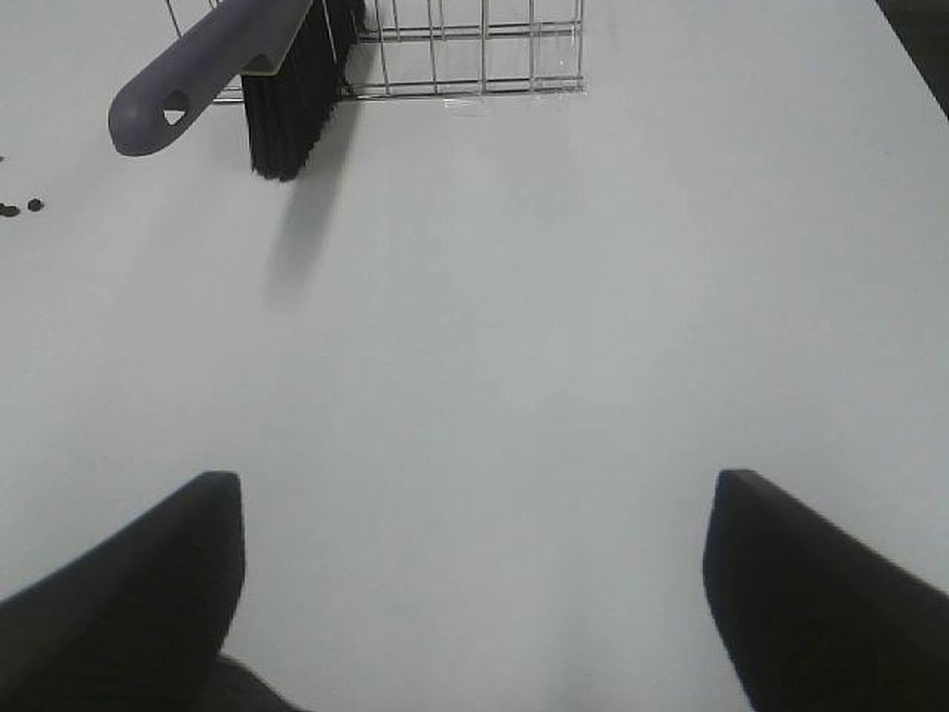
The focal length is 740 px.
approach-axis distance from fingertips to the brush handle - 0.350 meters
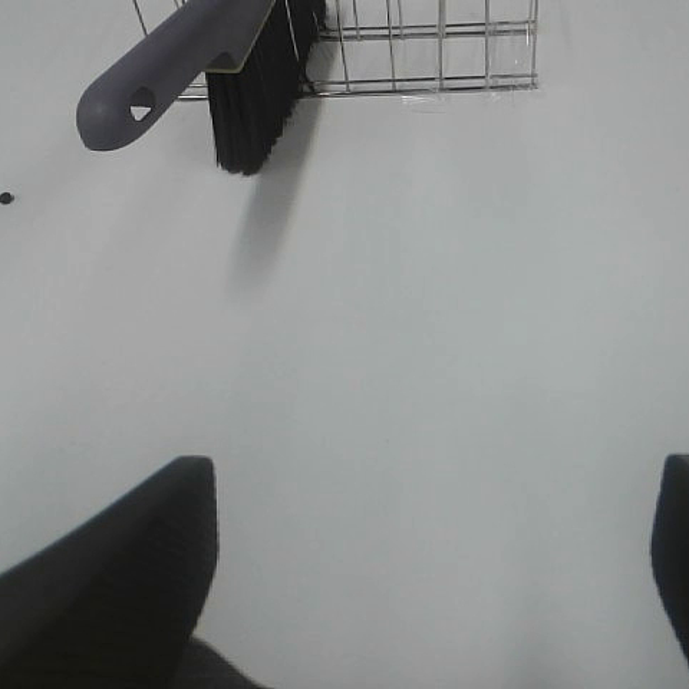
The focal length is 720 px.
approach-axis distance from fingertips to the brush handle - 0.349 meters
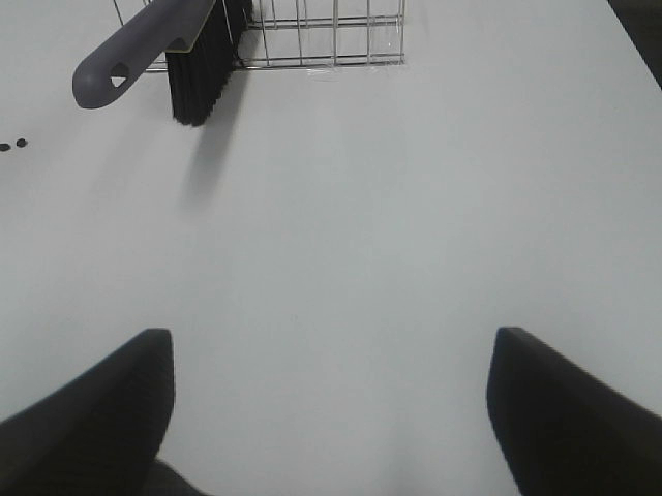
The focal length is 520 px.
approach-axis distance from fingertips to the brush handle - 0.349 meters
